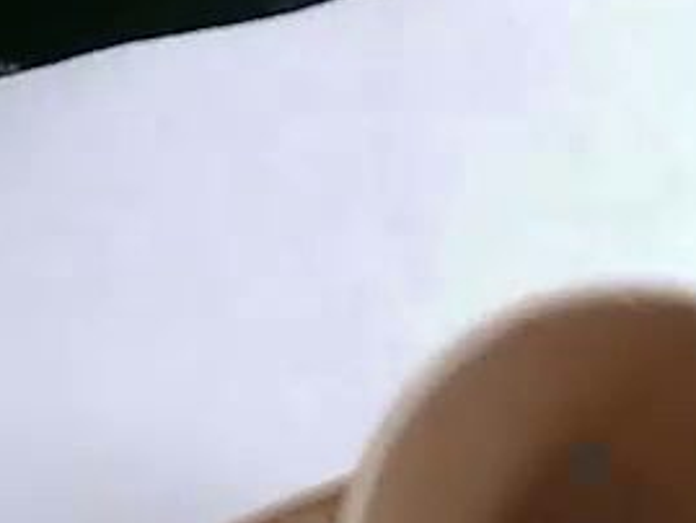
**what is distance of point (86,86) to the camera
Report lengths in centimeters. Leave out the unit.**
41

**Work out how far point (371,229) is from the camera's viewpoint. Report lengths in centimeters. Leave out the unit.**
38

**How far does point (451,213) lie from the point of view of this shot? Report lengths in centimeters. Leave out the unit.**
38

**In this picture, how far from the camera is point (415,146)? Report lengths in centimeters. Leave out the unit.**
39

**Tell me the distance from the viewpoint to point (234,384). Report lengths in centimeters. Leave out the unit.**
36

